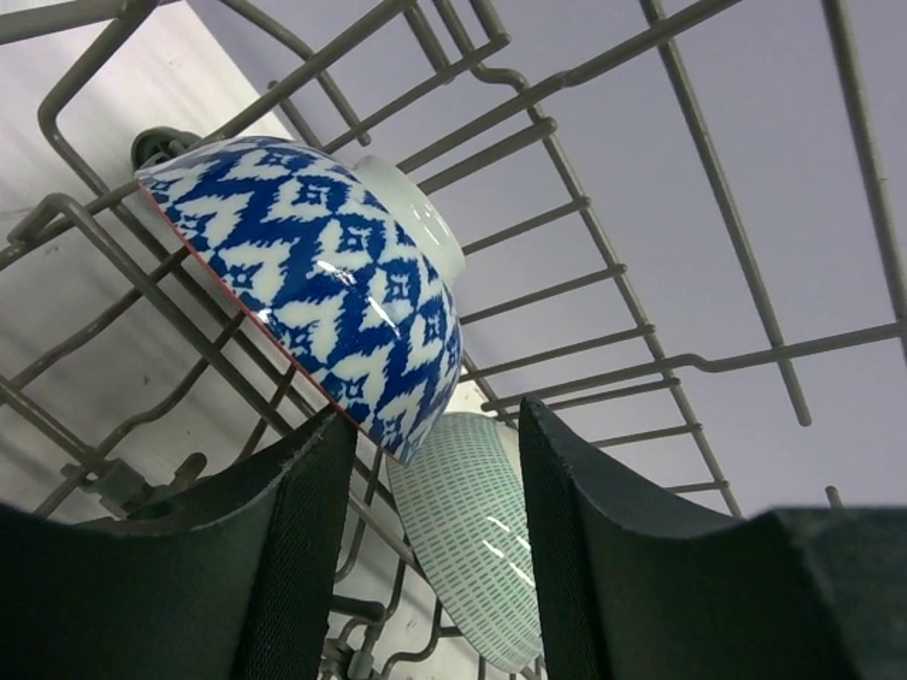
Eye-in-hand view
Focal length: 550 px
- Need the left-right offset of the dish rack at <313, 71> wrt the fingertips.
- left 42 millimetres
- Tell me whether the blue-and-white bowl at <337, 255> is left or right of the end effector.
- left
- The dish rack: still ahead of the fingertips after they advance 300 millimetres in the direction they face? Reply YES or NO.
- NO
